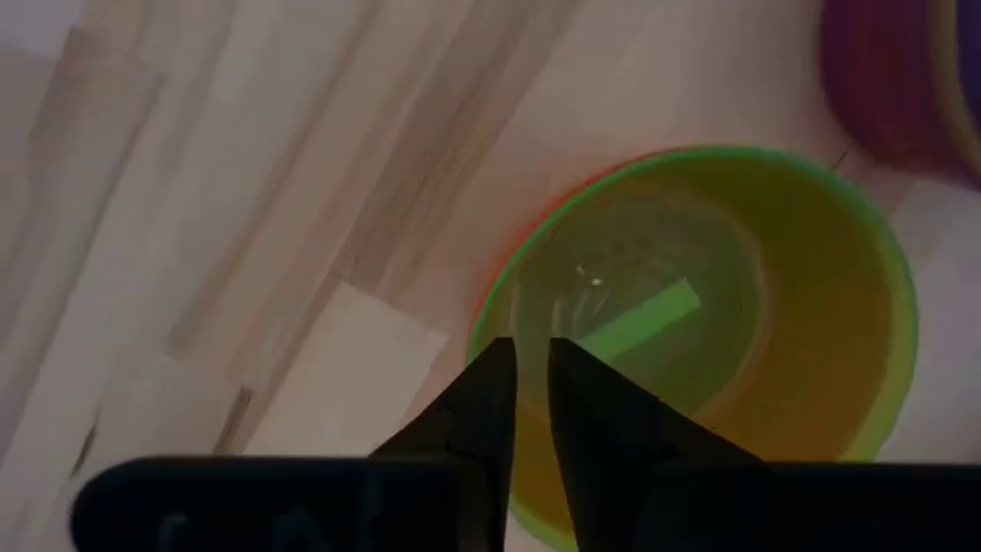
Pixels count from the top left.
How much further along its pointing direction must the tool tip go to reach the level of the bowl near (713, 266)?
Around 6.1 centimeters

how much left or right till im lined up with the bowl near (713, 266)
Right: 6.3 centimeters

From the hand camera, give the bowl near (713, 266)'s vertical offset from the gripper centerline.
Up: 0.4 centimeters

